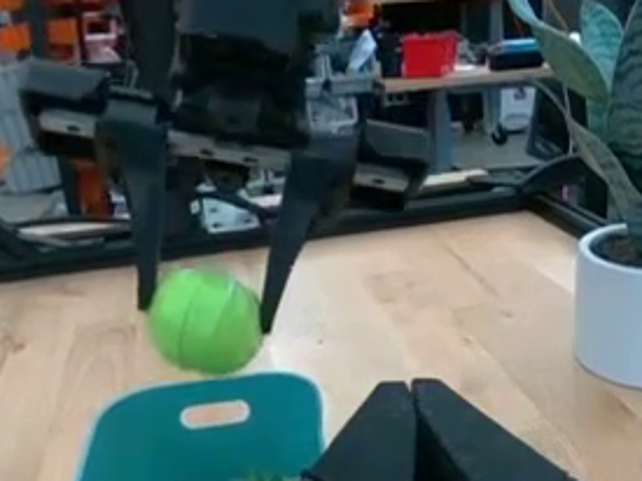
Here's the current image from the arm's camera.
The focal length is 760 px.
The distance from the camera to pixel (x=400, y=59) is 2365 millimeters.
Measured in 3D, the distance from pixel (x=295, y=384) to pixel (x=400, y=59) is 2115 millimeters.
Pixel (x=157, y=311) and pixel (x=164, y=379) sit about 203 millimeters from each other.
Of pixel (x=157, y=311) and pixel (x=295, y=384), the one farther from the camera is pixel (x=295, y=384).
